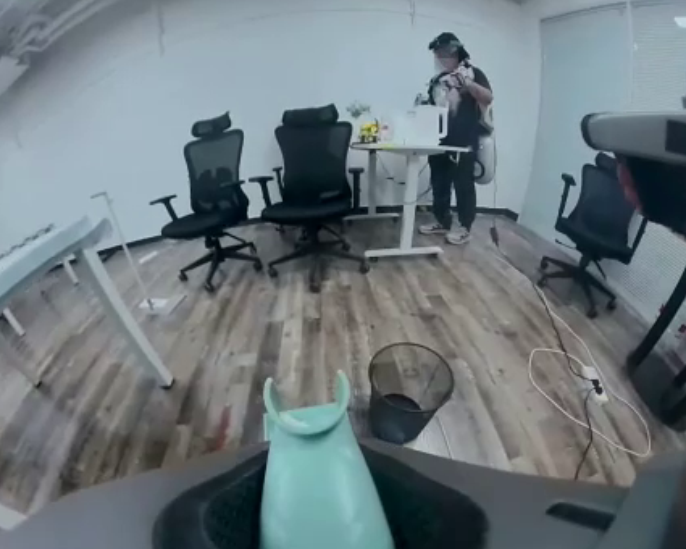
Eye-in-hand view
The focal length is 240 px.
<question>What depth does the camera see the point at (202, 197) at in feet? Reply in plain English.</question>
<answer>Roughly 5.5ft.</answer>
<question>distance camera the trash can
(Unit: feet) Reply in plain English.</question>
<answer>The camera is 2.7ft from the trash can.</answer>
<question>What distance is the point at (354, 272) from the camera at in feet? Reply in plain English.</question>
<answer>Roughly 5.4ft from the viewpoint.</answer>
